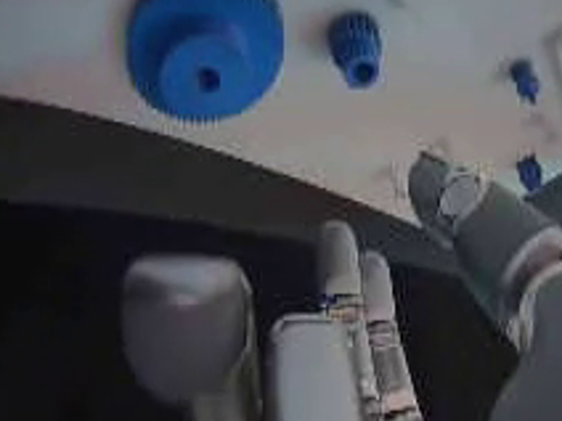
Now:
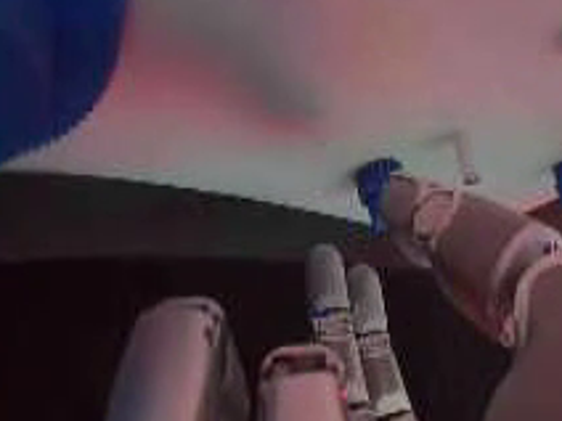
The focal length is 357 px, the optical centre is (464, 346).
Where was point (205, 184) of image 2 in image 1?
[285, 169]
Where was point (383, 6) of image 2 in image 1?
[396, 66]
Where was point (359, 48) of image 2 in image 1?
[383, 89]
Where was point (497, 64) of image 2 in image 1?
[461, 93]
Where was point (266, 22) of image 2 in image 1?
[338, 74]
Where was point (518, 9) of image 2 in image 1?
[468, 60]
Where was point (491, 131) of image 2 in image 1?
[464, 138]
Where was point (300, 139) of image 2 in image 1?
[347, 143]
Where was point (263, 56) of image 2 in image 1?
[334, 92]
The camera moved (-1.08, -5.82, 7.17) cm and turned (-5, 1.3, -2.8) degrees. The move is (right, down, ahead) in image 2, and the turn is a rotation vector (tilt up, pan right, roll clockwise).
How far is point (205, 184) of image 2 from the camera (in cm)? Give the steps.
Same point in image 1: (285, 169)
Lens distortion: too large to triangulate
Estimated depth ≈ 10.7 cm
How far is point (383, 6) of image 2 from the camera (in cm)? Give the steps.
Same point in image 1: (396, 66)
Lens distortion: too large to triangulate
Estimated depth ≈ 7.4 cm
